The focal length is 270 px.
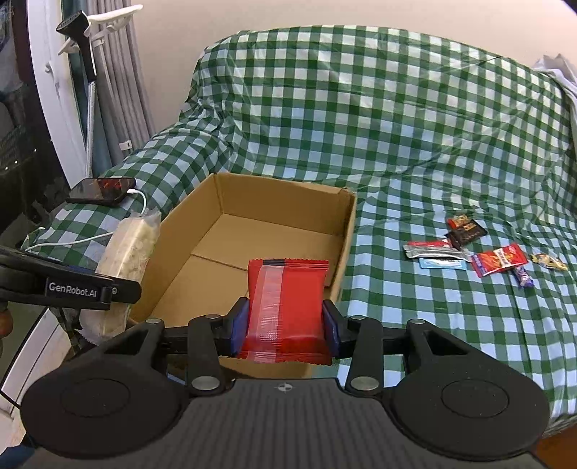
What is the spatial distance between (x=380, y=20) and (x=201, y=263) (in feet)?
2.718

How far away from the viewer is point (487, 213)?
0.553 m

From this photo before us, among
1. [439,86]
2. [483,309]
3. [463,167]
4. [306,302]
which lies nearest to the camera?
[306,302]

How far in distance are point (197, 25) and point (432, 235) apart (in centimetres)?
99.5

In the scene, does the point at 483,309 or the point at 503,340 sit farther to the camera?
the point at 483,309

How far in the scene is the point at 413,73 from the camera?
0.542 metres

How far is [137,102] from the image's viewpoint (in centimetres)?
86.9

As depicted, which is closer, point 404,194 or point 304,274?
point 304,274

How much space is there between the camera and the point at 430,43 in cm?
49.1

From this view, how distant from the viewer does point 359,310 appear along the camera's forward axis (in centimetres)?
40.7

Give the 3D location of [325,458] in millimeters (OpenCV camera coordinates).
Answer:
(7, 38, 35)

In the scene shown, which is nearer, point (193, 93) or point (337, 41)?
point (337, 41)

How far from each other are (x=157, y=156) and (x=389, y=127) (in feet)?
1.880

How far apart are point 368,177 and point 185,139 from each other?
0.472 meters

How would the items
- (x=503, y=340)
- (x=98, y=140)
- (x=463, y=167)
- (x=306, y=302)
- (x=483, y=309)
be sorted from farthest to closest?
(x=98, y=140) > (x=463, y=167) > (x=483, y=309) > (x=503, y=340) > (x=306, y=302)

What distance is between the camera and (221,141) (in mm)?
686

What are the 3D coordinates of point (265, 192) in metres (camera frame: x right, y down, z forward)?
(-0.036, -0.092, 0.497)

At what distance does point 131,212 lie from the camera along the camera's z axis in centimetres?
42.5

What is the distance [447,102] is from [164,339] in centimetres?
77.2

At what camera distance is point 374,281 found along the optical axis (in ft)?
1.483

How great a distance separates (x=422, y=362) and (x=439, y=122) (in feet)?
2.366

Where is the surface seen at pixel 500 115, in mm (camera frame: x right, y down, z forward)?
(600, -351, 510)

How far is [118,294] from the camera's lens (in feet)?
0.531
